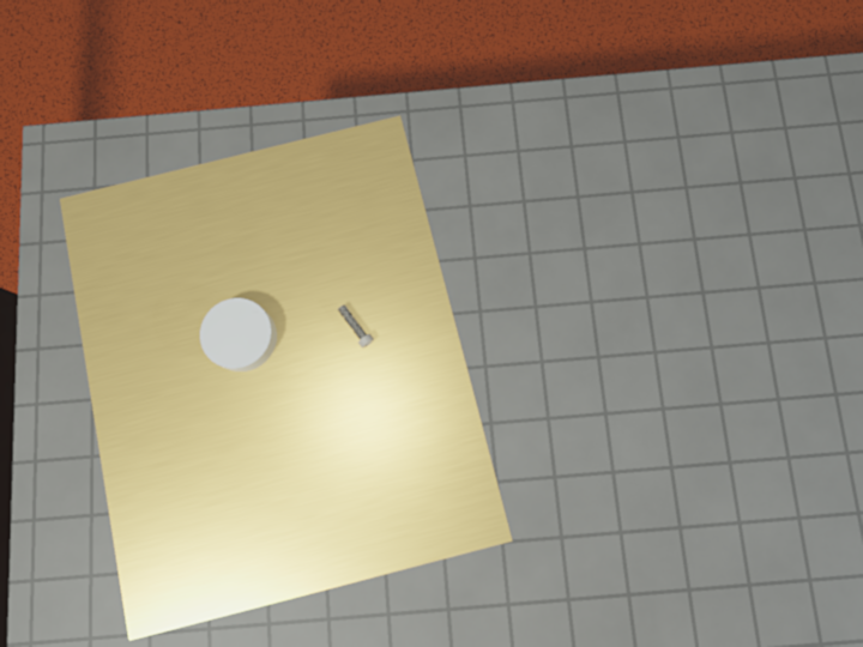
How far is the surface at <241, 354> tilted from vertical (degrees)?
about 90 deg
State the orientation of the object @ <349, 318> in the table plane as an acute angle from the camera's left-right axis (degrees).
about 53 deg
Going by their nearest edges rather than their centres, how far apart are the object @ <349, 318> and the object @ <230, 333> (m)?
about 0.05 m
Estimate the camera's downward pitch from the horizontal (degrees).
about 79 deg
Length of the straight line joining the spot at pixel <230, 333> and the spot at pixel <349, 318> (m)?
about 0.09 m
